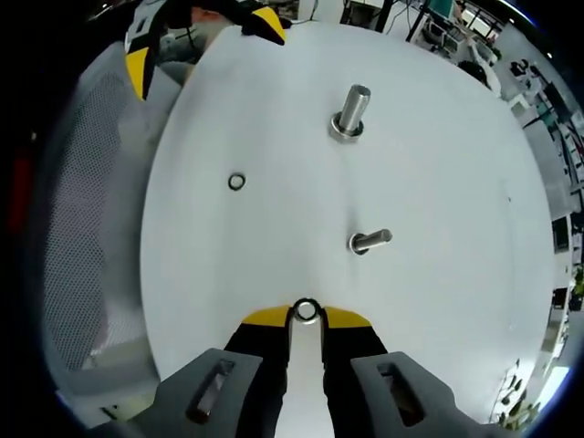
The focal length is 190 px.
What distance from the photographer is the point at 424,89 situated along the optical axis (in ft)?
0.755

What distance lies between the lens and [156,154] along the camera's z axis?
18.0cm

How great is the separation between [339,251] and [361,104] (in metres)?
0.131

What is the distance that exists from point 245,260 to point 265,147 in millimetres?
112

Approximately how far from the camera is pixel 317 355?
0.145m

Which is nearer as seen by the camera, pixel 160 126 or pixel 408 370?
pixel 408 370

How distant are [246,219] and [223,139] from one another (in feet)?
0.316

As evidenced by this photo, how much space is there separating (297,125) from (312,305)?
0.176m

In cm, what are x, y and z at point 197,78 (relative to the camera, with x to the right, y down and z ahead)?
(-15.9, -22.7, 21.0)

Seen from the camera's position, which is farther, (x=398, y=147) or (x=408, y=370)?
(x=398, y=147)

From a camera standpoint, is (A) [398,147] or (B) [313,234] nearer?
(B) [313,234]

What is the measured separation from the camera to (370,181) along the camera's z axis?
0.182m

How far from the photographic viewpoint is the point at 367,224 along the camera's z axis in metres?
0.172

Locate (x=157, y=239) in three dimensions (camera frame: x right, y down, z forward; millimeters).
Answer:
(-145, 17, 160)

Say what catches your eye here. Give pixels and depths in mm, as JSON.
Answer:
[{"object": "washer", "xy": [307, 311], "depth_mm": 127}]

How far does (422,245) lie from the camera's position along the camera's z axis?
17.1cm

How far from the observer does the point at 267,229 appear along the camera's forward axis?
6.59 inches

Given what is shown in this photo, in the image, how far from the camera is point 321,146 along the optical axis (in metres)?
0.187
